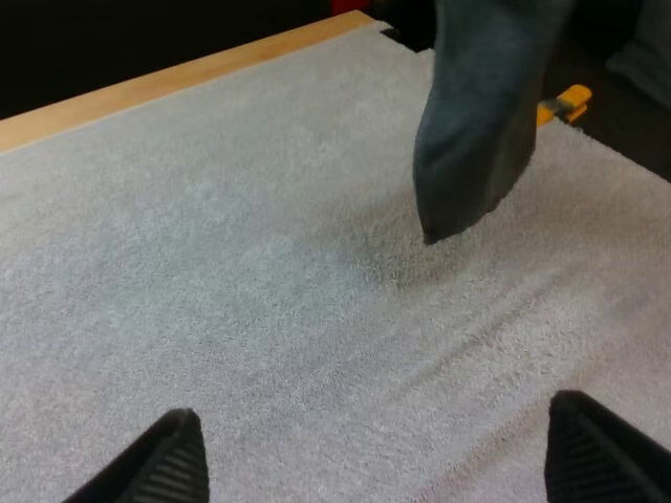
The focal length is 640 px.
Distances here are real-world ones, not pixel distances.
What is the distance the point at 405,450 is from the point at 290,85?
1.138 ft

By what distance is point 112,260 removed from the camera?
0.418m

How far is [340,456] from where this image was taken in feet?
1.106

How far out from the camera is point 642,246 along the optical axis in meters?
0.452

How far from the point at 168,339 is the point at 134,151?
174mm

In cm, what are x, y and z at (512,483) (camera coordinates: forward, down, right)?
(32.9, 11.3, 8.3)

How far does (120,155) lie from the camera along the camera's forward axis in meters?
0.481

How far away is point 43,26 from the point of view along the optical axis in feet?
2.007

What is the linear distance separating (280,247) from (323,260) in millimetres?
31

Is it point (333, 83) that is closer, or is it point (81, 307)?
point (81, 307)

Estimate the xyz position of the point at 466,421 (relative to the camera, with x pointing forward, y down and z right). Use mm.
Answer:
(352, 87, 64)

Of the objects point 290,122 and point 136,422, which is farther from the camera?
point 290,122

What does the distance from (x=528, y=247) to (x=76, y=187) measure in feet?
1.055

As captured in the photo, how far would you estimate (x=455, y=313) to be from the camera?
40.3 centimetres

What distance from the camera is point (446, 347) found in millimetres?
385

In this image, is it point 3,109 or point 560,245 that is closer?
point 560,245

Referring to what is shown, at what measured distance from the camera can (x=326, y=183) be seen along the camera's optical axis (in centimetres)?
48.1

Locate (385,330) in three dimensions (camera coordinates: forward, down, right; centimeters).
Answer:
(39.2, 4.2, 2.2)

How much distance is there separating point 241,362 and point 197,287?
0.208 feet

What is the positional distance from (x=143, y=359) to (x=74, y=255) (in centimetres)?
9.6

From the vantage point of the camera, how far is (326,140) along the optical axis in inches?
20.21
